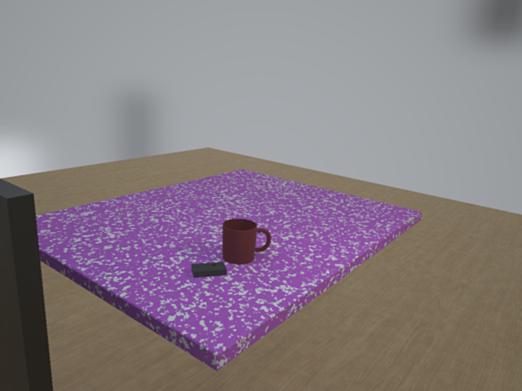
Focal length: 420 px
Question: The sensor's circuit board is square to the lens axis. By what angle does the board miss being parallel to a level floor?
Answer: 73°

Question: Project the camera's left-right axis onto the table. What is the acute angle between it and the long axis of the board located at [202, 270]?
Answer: 16°

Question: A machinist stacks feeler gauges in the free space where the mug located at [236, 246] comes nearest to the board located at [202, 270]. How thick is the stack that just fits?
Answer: 0.023 metres

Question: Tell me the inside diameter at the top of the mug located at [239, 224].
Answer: 0.070 metres

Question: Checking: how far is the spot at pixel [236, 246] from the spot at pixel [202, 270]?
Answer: 0.091 metres

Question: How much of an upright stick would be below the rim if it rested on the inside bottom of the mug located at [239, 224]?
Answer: 0.073 metres

